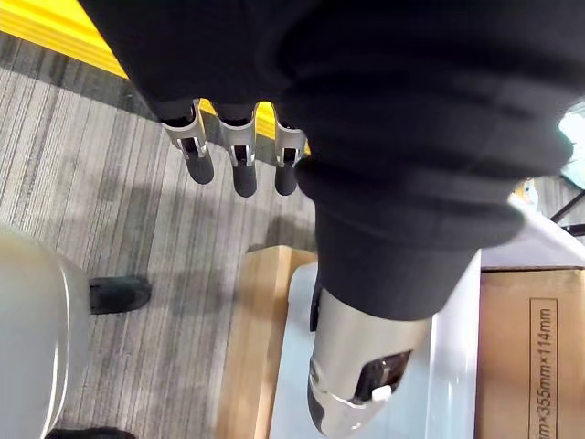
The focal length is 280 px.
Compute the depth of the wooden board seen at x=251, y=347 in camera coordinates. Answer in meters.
0.589 metres
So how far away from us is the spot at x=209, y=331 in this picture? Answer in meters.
0.584 metres
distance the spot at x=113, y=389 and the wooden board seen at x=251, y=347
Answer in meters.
0.252 metres
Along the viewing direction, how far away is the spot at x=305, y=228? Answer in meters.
0.729 metres
